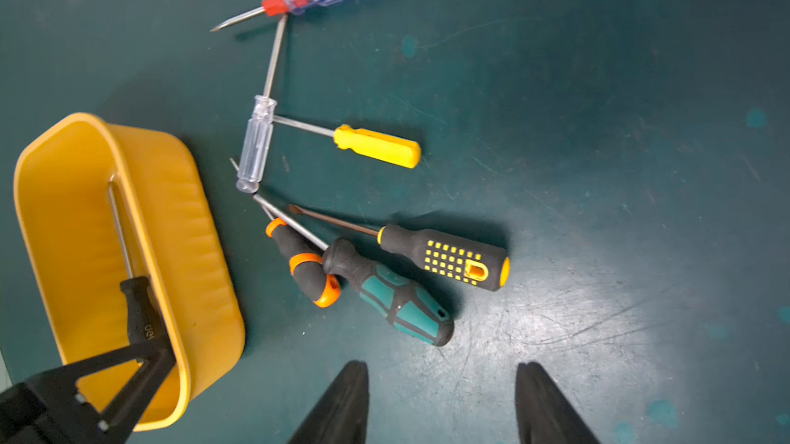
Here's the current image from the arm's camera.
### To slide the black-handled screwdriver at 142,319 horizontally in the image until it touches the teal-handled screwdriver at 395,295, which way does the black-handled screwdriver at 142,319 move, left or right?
right

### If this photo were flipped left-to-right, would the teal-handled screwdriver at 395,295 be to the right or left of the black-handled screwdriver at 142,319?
left

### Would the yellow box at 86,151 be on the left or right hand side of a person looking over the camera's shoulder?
left

